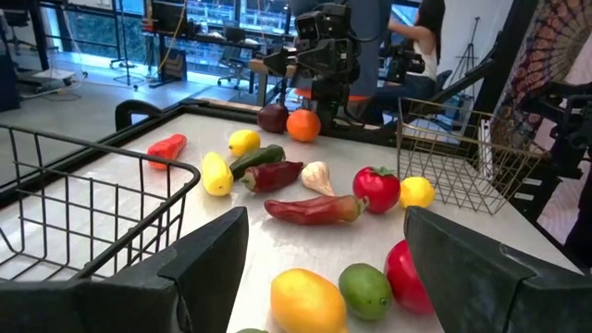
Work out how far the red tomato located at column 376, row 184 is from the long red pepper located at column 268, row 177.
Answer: approx. 6.2 in
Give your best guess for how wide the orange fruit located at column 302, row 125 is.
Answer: approx. 2.9 in
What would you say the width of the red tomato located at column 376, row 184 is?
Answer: approx. 2.7 in
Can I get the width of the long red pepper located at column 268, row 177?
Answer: approx. 1.6 in
